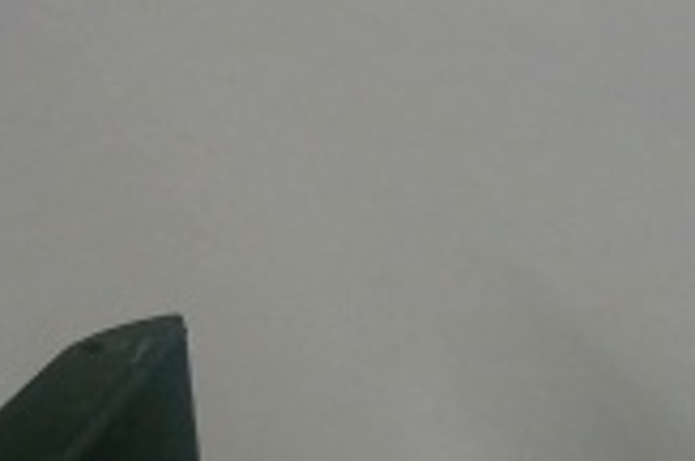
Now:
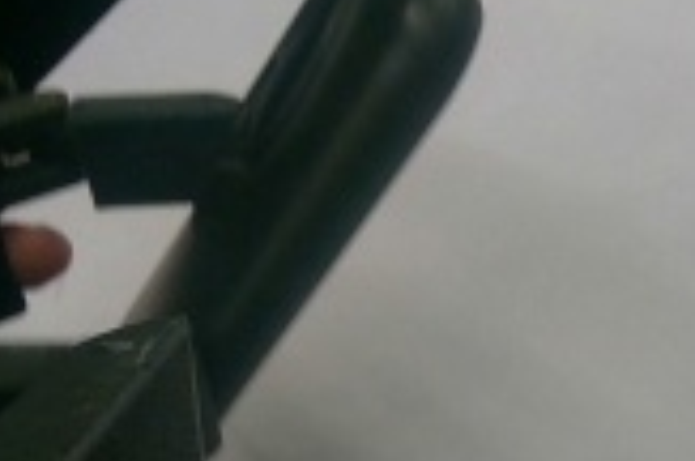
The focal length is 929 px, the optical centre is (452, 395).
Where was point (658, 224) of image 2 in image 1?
out of view
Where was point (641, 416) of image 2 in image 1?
out of view
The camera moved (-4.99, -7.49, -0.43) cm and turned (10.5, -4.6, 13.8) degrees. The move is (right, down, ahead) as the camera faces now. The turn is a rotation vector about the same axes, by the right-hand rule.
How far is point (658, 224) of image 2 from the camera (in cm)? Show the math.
In image 1: out of view, so can't triangulate
Depth ≈ 26.8 cm
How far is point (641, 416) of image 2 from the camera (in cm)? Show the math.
In image 1: out of view, so can't triangulate
Depth ≈ 23.9 cm
